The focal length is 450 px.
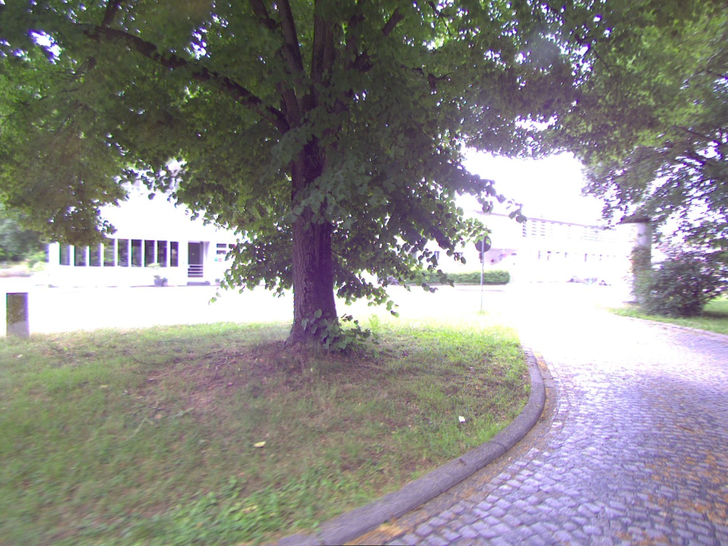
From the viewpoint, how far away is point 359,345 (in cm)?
658

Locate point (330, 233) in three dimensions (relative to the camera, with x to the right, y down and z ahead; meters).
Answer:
(-0.55, -0.63, 7.48)

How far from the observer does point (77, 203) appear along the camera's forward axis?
7.21 m

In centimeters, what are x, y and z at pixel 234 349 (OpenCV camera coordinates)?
(-203, 116, 704)

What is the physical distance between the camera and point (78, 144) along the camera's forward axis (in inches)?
262

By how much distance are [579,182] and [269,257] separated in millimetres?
14755

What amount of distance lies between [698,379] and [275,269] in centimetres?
657

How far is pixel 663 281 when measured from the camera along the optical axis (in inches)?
610

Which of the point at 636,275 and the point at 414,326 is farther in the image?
the point at 636,275

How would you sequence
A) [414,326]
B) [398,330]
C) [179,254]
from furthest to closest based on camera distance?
[179,254] > [414,326] > [398,330]

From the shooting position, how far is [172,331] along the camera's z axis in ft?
29.5

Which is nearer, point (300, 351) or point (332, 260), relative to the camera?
point (300, 351)

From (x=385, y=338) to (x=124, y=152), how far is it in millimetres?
5247

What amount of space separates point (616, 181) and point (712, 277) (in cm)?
472

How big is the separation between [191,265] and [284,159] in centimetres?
2912

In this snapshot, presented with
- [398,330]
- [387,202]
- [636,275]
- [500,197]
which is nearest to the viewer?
[500,197]

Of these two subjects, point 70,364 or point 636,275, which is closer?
point 70,364

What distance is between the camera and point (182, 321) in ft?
37.8

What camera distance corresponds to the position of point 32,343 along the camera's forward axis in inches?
299

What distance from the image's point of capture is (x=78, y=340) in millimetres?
7753

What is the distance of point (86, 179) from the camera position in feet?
23.6

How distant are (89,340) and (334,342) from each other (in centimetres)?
461

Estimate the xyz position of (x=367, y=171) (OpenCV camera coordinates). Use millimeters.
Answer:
(42, -1026, 4736)
